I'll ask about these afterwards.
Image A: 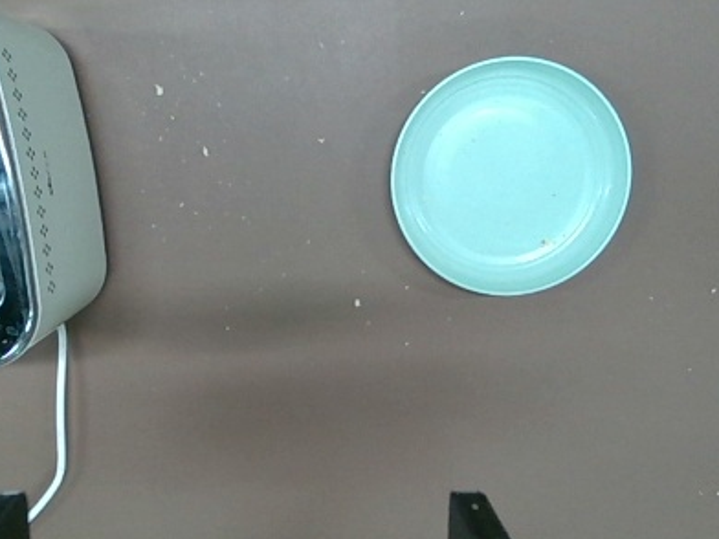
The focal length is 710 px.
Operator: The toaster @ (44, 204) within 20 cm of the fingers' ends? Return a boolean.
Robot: false
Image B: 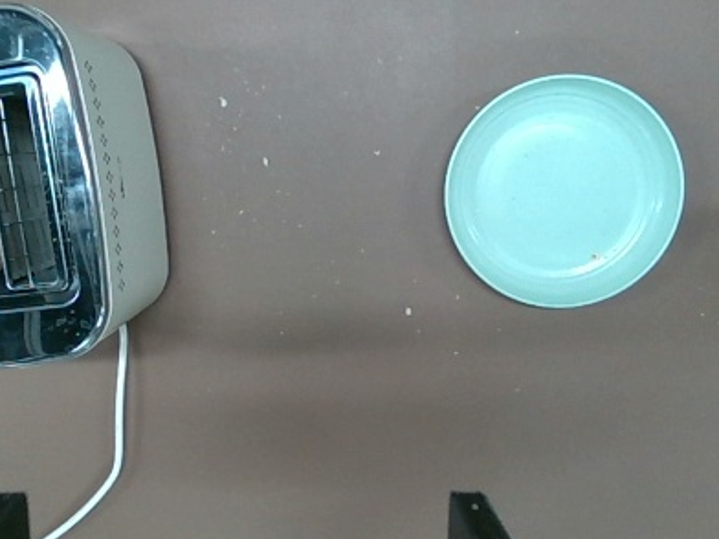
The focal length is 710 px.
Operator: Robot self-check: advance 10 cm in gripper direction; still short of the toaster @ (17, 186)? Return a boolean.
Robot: true
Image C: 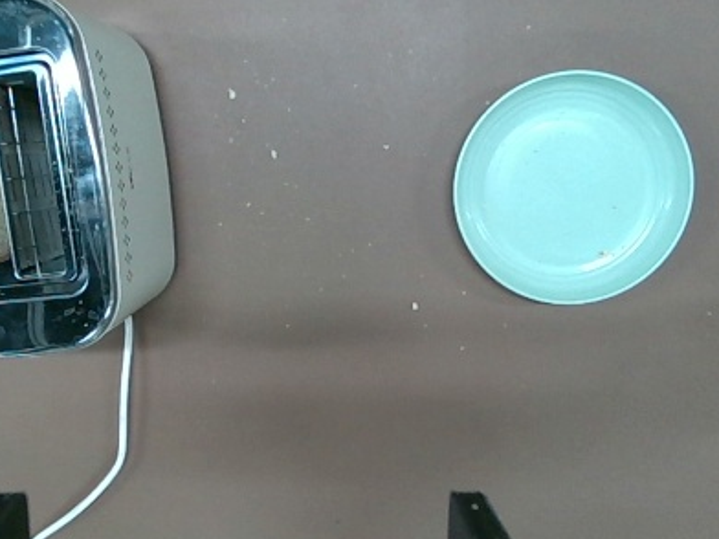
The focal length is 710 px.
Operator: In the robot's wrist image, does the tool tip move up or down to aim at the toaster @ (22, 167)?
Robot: up
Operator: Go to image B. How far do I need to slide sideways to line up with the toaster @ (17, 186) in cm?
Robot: 18 cm left
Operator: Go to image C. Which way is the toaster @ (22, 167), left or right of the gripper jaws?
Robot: left
